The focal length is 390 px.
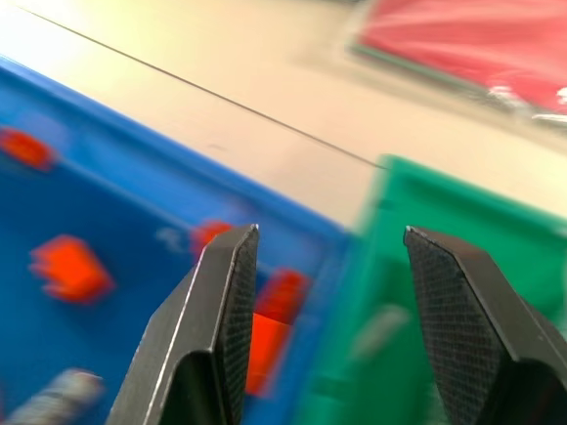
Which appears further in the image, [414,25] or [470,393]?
[414,25]

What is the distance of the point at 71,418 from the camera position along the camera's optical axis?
170 millimetres

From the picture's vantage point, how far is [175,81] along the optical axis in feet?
1.069

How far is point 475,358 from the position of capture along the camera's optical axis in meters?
0.065

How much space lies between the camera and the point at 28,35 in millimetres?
337

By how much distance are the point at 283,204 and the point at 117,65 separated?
0.720 ft

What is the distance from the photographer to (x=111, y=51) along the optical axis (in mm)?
338

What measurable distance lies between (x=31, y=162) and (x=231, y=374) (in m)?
0.246

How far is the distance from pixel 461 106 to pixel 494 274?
32.1 cm

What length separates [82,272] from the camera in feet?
0.668

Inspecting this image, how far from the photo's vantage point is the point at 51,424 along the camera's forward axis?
0.162 m

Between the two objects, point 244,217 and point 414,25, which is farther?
point 414,25

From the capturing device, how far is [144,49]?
345 millimetres

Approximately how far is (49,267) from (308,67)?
270 mm

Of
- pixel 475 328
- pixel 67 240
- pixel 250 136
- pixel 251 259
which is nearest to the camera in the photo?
pixel 475 328

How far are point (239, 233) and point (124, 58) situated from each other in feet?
1.033

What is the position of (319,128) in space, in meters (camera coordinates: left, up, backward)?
(-0.029, 0.069, -0.316)

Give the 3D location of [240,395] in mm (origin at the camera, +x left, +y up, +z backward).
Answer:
(8, -33, -70)

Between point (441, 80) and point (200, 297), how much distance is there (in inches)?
14.35

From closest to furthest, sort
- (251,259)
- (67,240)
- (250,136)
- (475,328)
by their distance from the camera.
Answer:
(475,328), (251,259), (67,240), (250,136)

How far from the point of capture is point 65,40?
0.339 meters

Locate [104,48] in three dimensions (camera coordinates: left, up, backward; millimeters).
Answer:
(160, 147, -339)

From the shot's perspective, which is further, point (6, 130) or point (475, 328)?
point (6, 130)
